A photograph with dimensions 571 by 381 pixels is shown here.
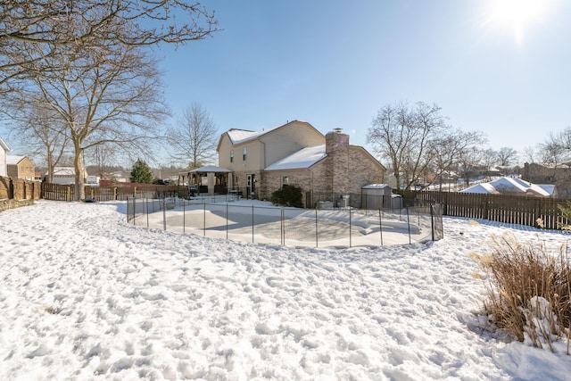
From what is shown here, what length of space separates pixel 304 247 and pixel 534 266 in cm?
490

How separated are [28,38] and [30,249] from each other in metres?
4.93

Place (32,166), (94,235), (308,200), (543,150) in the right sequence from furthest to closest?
(32,166) > (543,150) > (308,200) > (94,235)

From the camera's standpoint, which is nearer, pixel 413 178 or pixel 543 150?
pixel 413 178

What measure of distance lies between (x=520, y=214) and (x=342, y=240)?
9660 mm

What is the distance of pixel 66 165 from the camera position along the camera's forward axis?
159 feet

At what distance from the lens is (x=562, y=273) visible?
3.39m

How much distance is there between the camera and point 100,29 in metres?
4.66

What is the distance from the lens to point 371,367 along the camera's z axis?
269 cm

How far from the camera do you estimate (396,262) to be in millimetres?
6121

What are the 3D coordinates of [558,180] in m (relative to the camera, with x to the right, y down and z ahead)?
(36.80, -1.32, 35.59)

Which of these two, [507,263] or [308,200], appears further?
[308,200]

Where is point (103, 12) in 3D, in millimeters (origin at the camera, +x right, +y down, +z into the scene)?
(-3438, -3362, 4992)

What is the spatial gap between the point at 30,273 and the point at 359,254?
702 cm

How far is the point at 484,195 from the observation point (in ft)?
45.2

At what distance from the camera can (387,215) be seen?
14.1 metres

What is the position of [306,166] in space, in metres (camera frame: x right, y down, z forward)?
(1.46, -1.68, 18.39)

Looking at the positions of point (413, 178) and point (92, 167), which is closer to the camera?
point (413, 178)

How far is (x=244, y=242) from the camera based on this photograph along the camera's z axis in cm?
806

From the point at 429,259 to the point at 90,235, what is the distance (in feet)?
32.6

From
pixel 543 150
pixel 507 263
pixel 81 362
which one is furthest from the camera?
pixel 543 150

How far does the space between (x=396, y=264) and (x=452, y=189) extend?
1849 inches

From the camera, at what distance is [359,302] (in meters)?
4.18
